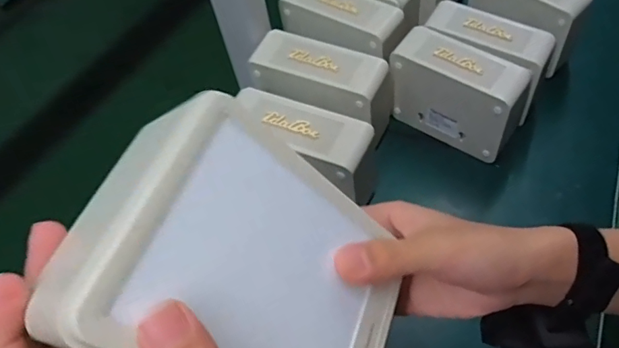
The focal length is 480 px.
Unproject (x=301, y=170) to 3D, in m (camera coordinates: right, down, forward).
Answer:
(-0.002, -0.001, 0.225)

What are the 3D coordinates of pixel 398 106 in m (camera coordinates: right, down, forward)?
(0.104, -0.078, 0.547)

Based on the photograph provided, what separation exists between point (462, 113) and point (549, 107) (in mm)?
157

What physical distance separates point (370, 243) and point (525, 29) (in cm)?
37.1

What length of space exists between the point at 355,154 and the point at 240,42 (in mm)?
178

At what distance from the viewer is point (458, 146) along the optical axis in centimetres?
52.5

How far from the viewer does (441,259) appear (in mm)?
234

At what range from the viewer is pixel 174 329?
0.540 feet

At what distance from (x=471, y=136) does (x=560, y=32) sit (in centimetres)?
17.0

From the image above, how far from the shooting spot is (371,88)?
47.0 centimetres

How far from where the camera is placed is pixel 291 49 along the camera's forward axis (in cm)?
50.0

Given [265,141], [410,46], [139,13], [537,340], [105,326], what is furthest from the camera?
[139,13]

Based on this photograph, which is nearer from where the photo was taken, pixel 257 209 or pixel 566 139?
pixel 257 209

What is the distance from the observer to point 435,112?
513mm

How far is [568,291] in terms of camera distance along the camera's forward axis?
268 millimetres

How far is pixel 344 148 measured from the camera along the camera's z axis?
0.425 metres

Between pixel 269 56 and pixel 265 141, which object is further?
pixel 269 56

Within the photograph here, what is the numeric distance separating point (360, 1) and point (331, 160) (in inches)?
8.62

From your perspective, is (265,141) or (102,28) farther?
(102,28)

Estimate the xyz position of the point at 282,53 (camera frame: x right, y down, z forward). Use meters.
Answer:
(-0.024, -0.122, 0.499)

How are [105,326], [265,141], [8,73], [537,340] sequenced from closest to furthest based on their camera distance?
[105,326] → [265,141] → [537,340] → [8,73]

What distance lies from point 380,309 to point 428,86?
0.311 m

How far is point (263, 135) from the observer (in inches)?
8.39
